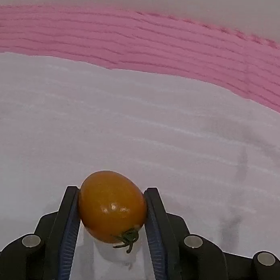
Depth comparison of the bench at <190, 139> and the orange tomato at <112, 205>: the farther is the bench.
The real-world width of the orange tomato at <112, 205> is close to 3.0 centimeters.
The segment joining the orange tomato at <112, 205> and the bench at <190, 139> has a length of 12.4 centimeters.
